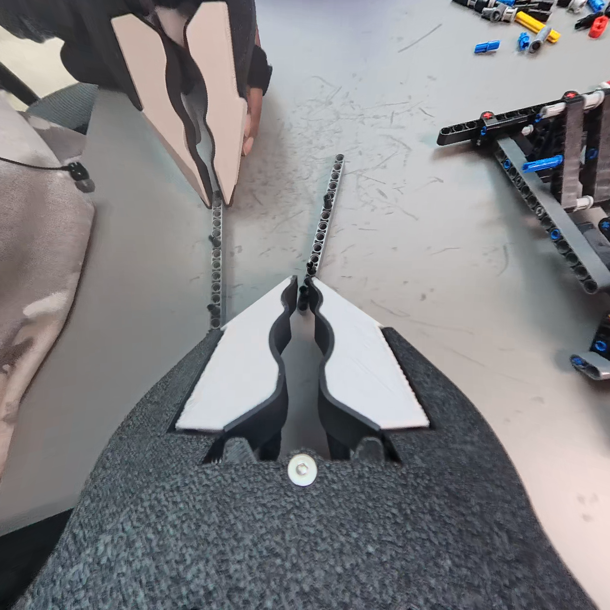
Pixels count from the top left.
Prompt: Which one's nearer, pixel column 122, row 151 or pixel column 410, row 91?
Response: Pixel column 410, row 91 is closer to the camera.

Prompt: What's the camera's distance to pixel column 605, row 28? (Unit: centimetres) No need to be exact.
Response: Pixel column 605, row 28 sits about 18 centimeters away.

Prompt: Next: pixel column 415, row 88 or pixel column 337, row 17, which is closer to the camera?
Response: Pixel column 415, row 88 is in front.

Prompt: Along the viewing direction, how far away is pixel column 275, row 150? (Unit: centimetres) No need to be exact.
Response: That's 20 centimeters.

Prompt: How far does the camera sit from pixel column 371, row 42? (Unit: centimetres) No need to be exact.
Response: Close to 22 centimeters.

Prompt: Could you work out the distance between pixel column 337, row 17 and pixel column 275, row 150? (Unit: centimetres) No need to be exact.
Response: ~16 centimeters

